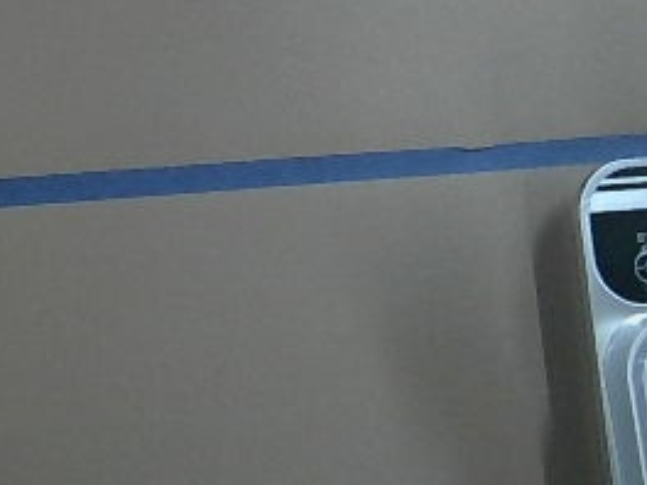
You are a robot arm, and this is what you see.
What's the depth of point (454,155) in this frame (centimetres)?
around 42.4 cm

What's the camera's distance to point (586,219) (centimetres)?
around 41.4 cm

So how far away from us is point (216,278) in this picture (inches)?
around 15.5 in

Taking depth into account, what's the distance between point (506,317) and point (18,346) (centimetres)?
around 17.4 cm

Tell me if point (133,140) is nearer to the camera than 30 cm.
no

